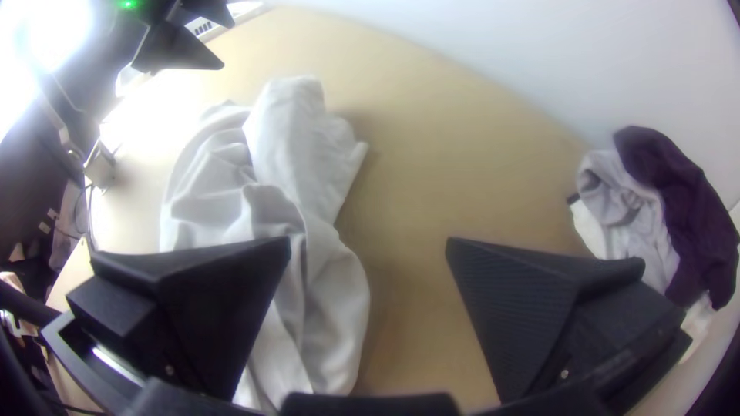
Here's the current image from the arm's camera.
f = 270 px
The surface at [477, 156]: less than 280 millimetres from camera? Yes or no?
No
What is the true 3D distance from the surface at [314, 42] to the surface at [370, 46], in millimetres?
Roughly 131 millimetres
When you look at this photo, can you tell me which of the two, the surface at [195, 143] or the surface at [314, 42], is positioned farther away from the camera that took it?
The surface at [314, 42]
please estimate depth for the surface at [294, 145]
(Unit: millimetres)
Roughly 287 millimetres
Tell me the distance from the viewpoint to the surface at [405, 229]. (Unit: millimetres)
Roughly 299 millimetres
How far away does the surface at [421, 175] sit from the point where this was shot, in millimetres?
Roughly 342 millimetres
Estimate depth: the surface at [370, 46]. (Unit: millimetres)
Roughly 529 millimetres
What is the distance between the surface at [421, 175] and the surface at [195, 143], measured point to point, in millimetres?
Roughly 293 millimetres
